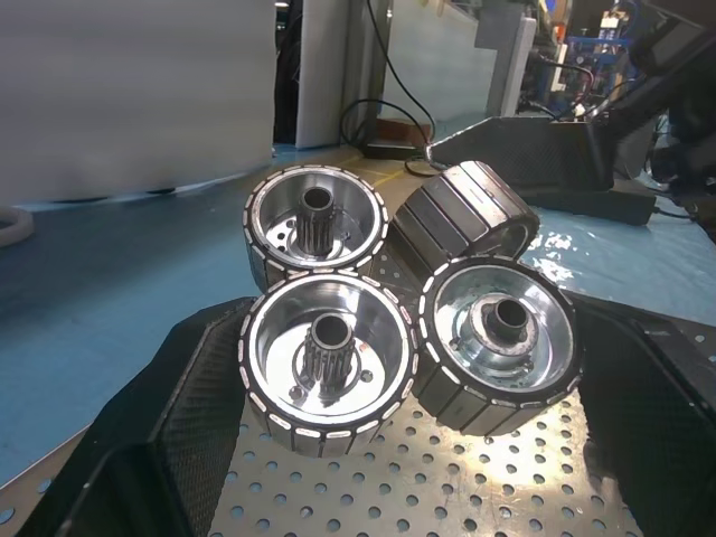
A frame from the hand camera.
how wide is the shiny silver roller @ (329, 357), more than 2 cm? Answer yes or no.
yes

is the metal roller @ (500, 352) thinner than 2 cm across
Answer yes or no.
no

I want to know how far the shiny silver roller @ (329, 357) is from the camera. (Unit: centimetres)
~7.9 cm

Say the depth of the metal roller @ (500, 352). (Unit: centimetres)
~8.0 cm

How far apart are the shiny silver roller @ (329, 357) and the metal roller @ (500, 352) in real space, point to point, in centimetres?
~3.1 cm

